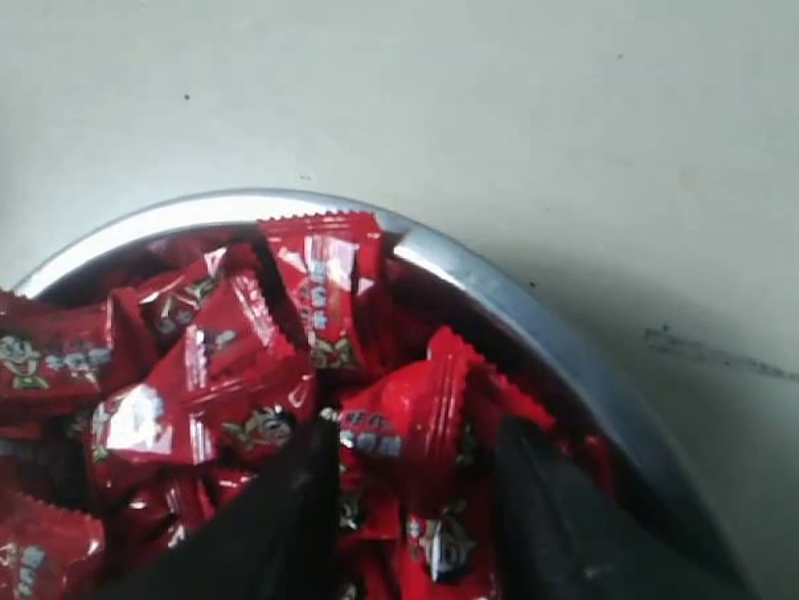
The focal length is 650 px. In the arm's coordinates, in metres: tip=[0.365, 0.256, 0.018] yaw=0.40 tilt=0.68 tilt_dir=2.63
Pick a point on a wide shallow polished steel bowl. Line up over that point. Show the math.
Wide shallow polished steel bowl: at (439, 277)
Where the gripper would land: (422, 462)
Offset right in the image ≈ 0.005 m
Offset up in the image ≈ 0.034 m
Image right, in the arm's axes = (cos(yaw), sin(yaw)) = (cos(0.40), sin(0.40)) = (0.921, 0.389)
Image up, in the arm's axes = (-sin(yaw), cos(yaw)) = (-0.389, 0.921)
Move = offset right × image right + offset up × image up = 0.005 × (0.921, 0.389) + 0.034 × (-0.389, 0.921) = (-0.009, 0.033) m
Target = tip + move = (0.365, 0.256) + (-0.009, 0.033) = (0.356, 0.289) m
Distance to move = √((-0.009)² + 0.033²) = 0.034 m
Lined up to begin with (within 0.02 m)? 0.034 ≥ 0.02, so no
